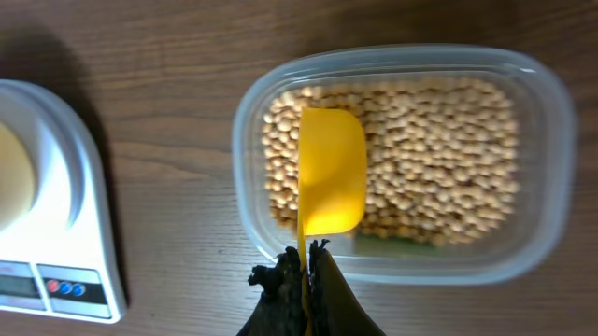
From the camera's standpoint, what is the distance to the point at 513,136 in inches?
6.09

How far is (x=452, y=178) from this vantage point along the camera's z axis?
0.552 feet

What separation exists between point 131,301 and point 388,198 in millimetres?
264

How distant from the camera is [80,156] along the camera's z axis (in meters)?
0.24

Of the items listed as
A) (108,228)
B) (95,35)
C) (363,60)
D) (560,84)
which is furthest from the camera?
(108,228)

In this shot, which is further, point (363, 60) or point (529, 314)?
point (529, 314)

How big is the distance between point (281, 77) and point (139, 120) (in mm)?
157

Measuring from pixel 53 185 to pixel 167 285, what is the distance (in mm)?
126

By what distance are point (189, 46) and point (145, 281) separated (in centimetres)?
21.4

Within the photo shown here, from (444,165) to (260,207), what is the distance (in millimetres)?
108

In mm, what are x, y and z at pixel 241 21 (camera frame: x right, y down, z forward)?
(-40, -106, 222)

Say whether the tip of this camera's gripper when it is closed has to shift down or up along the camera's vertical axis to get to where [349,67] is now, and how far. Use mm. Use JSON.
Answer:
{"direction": "up", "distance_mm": 85}

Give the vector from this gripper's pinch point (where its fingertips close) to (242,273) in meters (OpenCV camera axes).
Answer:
(-0.046, 0.058, 0.166)

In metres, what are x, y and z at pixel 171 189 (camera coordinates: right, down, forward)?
(-0.106, 0.020, 0.258)

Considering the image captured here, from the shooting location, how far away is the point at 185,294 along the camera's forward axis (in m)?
0.28

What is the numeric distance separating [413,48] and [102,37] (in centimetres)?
24.0

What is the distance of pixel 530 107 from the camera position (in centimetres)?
14.3

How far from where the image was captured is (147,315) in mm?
289

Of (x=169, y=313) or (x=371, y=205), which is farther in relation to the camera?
(x=169, y=313)

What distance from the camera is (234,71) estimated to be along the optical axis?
230mm

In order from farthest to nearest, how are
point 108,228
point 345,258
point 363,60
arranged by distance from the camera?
1. point 108,228
2. point 345,258
3. point 363,60

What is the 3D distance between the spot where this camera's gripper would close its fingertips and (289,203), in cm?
9.2

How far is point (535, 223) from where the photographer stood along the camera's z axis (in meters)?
0.15

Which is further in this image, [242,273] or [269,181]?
[242,273]

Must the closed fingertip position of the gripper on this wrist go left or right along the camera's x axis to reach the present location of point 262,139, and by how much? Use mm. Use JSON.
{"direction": "left", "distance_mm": 20}

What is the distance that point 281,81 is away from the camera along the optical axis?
0.16 m

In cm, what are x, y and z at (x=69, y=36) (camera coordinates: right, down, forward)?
(-18.8, -10.7, 24.9)
